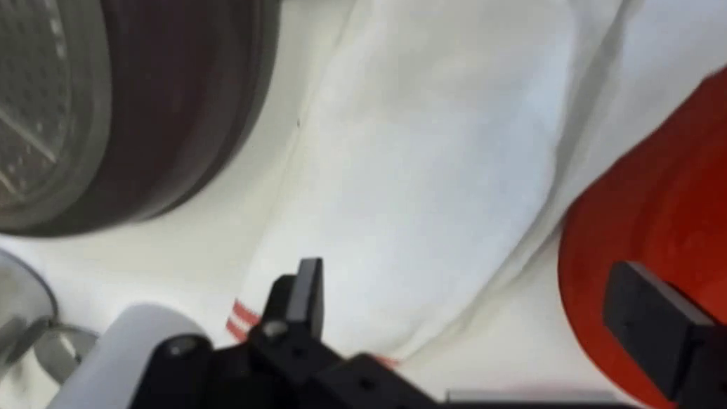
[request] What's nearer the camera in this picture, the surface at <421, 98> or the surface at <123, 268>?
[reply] the surface at <421, 98>
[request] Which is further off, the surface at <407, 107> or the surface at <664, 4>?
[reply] the surface at <407, 107>
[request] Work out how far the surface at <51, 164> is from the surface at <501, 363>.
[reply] 28.8 centimetres
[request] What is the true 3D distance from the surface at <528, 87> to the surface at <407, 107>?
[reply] 5.6 centimetres
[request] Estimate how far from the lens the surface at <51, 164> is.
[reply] 23.2 centimetres
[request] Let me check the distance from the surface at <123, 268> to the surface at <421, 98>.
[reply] 26.1 centimetres
